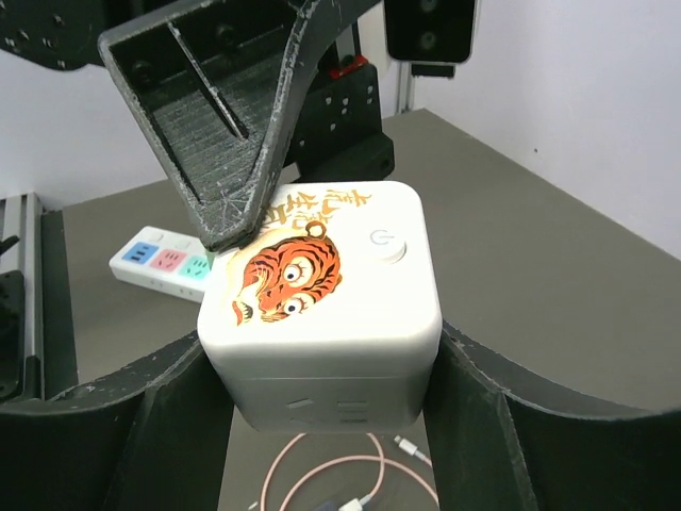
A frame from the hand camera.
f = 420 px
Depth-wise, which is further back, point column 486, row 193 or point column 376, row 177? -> point column 486, row 193
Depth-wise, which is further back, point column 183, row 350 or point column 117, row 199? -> point column 117, row 199
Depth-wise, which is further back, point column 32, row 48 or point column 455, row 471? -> point column 32, row 48
